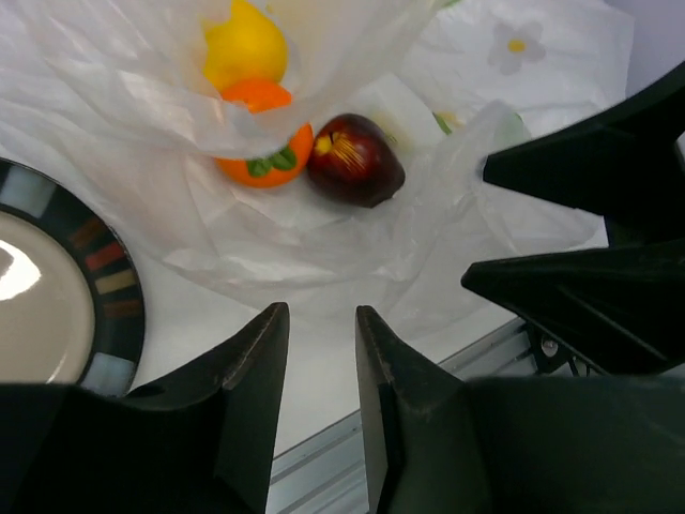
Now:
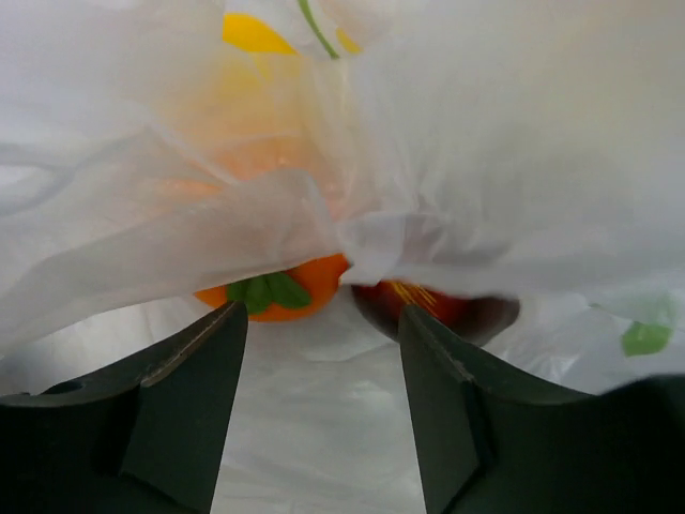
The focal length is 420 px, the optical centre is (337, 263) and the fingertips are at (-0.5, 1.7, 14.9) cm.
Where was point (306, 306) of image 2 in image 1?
[294, 168]
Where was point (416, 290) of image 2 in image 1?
[349, 152]
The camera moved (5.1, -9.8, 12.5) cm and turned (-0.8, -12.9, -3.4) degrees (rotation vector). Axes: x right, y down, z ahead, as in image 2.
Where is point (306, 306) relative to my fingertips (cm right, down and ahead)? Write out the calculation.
In image 1: (294, 168)
Lens distortion: small
With the camera's turn undone = (294, 168) rotated by (0.8, 12.9, 3.4) degrees = (395, 162)
Parallax in y = 162 - 306 = -144 px
Pixels from centre = 162 - 263 = -101 px
Depth = (focal length * move down - pixels from centre * move ahead) / parallax = (420 * (-9.8) - (-101) * 12.5) / (-144) = (-4116 - (-1262.5)) / (-144) = -2853.5 / (-144) = 19.8 cm
Right of the camera = (x - centre x) * depth / focal length = (306 - 337) * 19.8 / 420 = -1.5 cm
Down from the camera = (y - centre y) * depth / focal length = (306 - 263) * 19.8 / 420 = 2.0 cm
Offset = (right, down, depth) - fingertips = (-1.5, 2.0, 19.8) - (-0.5, 1.7, 14.9) = (-1.0, 0.3, 4.9) cm
Would closing now pinch that exact spot? no
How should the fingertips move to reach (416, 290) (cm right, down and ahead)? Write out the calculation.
In image 1: (349, 152)
Lens distortion: small
With the camera's turn undone = (349, 152) rotated by (0.8, 12.9, 3.4) degrees = (453, 146)
Parallax in y = 146 - 290 = -144 px
Pixels from centre = 146 - 263 = -117 px
Depth = (focal length * move down - pixels from centre * move ahead) / parallax = (420 * (-9.8) - (-117) * 12.5) / (-144) = (-4116 - (-1462.5)) / (-144) = -2653.5 / (-144) = 18.4 cm
Right of the camera = (x - centre x) * depth / focal length = (416 - 337) * 18.4 / 420 = 3.5 cm
Down from the camera = (y - centre y) * depth / focal length = (290 - 263) * 18.4 / 420 = 1.2 cm
Offset = (right, down, depth) - fingertips = (3.5, 1.2, 18.4) - (-0.5, 1.7, 14.9) = (4.0, -0.5, 3.5) cm
Would closing now pinch that exact spot? no
